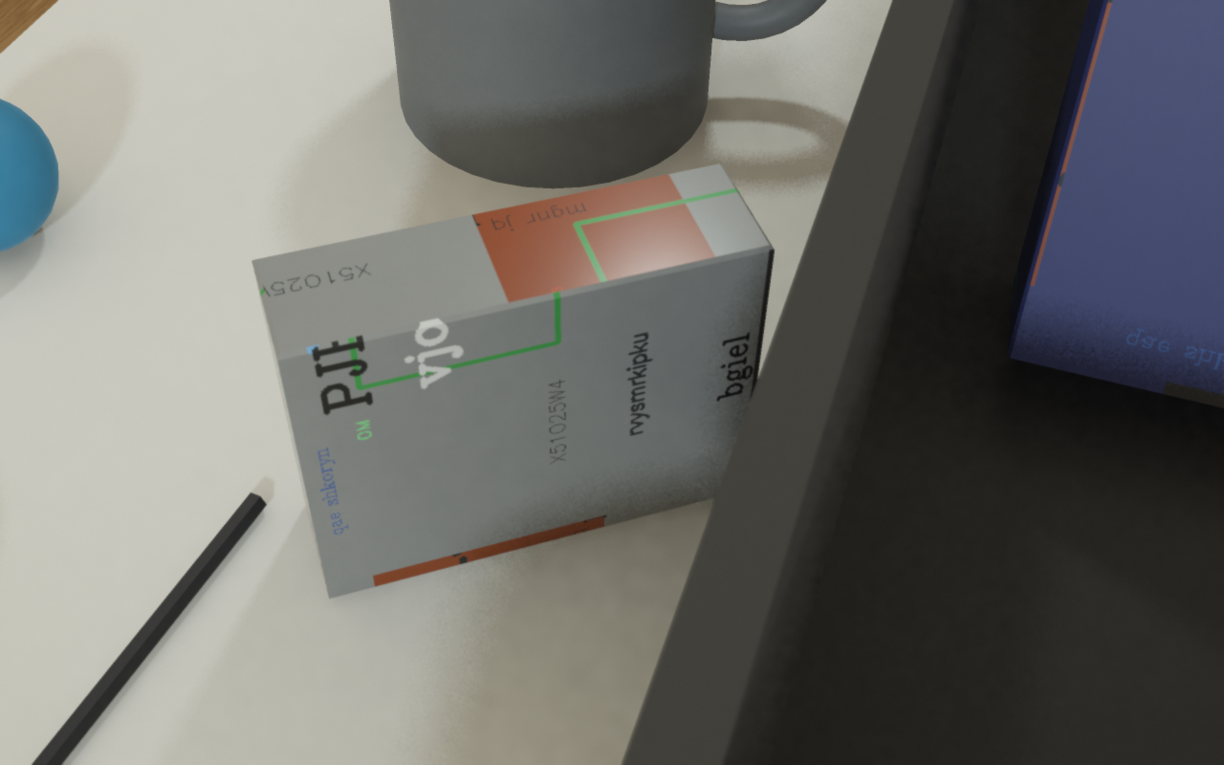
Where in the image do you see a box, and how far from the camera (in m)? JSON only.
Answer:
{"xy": [516, 371], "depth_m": 0.273}

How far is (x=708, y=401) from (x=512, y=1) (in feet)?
0.390

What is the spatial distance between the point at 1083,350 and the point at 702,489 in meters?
0.086

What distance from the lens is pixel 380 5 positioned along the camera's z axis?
0.454m

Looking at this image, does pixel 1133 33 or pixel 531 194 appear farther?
pixel 531 194

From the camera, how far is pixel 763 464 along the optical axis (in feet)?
0.575

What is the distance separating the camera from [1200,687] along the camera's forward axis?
0.290 m

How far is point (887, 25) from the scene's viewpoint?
23.9cm

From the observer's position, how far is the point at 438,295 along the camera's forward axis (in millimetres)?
261

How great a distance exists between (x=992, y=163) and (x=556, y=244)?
0.176m

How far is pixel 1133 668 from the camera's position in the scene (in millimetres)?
293

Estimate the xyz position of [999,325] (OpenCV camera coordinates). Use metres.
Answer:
(0.095, -0.014, 0.358)

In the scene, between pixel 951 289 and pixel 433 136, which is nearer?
pixel 951 289

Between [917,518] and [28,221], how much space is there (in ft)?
0.737

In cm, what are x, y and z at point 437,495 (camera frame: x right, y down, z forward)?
(-3.5, 2.2, 29.1)

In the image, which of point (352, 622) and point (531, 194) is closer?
point (352, 622)

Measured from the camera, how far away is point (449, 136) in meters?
0.394

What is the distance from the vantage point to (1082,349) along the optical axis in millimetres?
308
